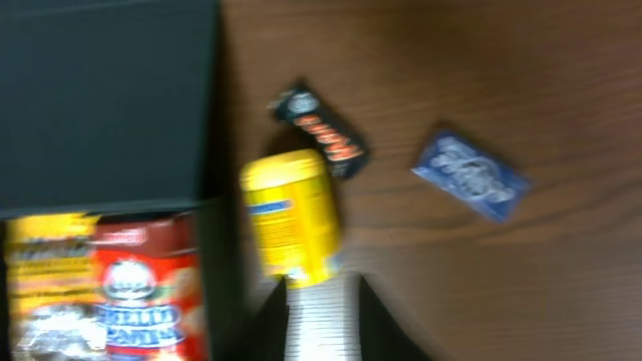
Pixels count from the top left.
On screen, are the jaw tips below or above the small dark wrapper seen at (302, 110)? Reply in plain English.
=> The jaw tips appear below the small dark wrapper seen at (302, 110) in the shot.
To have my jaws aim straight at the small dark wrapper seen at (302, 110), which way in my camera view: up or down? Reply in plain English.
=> Go up to aim at the small dark wrapper seen at (302, 110).
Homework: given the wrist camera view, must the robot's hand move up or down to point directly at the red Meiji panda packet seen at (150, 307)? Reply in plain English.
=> Down in the wrist-cam view.
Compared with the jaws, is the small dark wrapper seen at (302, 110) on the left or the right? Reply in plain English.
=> Looks like left.
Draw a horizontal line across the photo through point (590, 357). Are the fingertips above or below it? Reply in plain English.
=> In the photo, the fingertips are above point (590, 357).
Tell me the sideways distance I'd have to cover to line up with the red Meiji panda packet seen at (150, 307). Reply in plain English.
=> 10.6 cm left to line up with the red Meiji panda packet seen at (150, 307).
